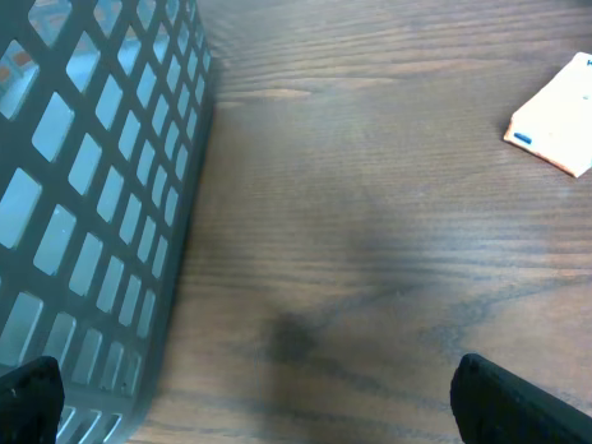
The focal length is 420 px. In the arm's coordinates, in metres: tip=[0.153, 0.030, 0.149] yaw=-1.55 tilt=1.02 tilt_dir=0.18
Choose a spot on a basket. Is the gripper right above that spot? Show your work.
Basket: at (28, 109)
Where the gripper would land: (323, 436)
Gap right in the image ≈ -0.072 m
Gap up in the image ≈ 0.084 m
Image right, in the arm's axes = (cos(yaw), sin(yaw)) = (cos(-1.55), sin(-1.55)) = (0.021, -1.000)
Image up, in the arm's axes = (-sin(yaw), cos(yaw)) = (1.000, 0.021)
Move = gap right × image right + gap up × image up = -0.072 × (0.021, -1.000) + 0.084 × (1.000, 0.021) = (0.082, 0.074) m
Target = tip + move = (0.153, 0.030) + (0.082, 0.074) = (0.235, 0.104) m
Length of the move = √(0.082² + 0.074²) = 0.110 m
Lined up (within 0.02 m)? 0.110 ≥ 0.02, so no
